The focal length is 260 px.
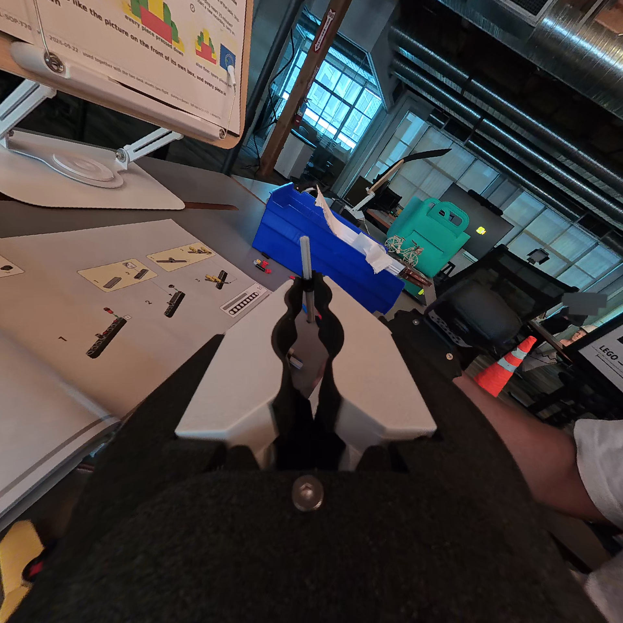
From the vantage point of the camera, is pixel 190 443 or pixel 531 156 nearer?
pixel 190 443

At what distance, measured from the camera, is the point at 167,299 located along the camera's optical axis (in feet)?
0.88

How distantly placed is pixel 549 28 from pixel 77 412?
401.8cm

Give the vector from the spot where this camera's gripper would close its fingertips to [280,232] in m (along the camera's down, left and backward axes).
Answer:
(-0.122, 0.053, -0.299)

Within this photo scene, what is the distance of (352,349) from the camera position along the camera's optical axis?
89 millimetres

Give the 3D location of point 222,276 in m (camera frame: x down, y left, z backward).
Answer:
(-0.047, 0.120, -0.353)

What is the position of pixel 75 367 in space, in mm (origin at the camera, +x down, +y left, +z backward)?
(38, 160, -177)

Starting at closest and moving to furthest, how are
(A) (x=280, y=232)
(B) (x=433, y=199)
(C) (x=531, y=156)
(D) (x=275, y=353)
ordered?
1. (D) (x=275, y=353)
2. (A) (x=280, y=232)
3. (B) (x=433, y=199)
4. (C) (x=531, y=156)

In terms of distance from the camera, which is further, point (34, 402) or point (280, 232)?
point (280, 232)

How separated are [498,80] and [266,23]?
374.9 cm

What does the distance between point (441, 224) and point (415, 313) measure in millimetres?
1176

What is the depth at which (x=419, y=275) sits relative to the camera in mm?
1124

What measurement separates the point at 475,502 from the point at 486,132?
687.9 cm

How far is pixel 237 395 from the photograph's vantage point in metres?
0.07

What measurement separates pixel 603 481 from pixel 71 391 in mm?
516

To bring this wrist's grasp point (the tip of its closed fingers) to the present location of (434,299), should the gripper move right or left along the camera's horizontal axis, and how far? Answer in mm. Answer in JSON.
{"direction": "right", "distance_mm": 490}

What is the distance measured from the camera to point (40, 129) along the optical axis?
1594 millimetres

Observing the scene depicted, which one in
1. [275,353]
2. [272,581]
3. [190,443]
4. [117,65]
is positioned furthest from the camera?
[117,65]

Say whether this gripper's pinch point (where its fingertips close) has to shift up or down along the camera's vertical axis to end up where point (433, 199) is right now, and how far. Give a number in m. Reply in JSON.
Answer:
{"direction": "up", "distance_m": 0.594}

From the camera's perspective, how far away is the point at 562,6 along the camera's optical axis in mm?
2239

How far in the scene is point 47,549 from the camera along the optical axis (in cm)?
11.4

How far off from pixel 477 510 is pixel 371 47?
622.3 cm

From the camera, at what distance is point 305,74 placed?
3.64 m

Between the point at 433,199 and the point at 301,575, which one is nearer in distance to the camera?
the point at 301,575

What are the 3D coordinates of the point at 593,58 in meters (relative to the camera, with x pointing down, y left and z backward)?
(-2.215, -2.477, -2.292)

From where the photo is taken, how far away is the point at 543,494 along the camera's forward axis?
330mm

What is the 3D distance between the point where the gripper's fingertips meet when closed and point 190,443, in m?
0.10
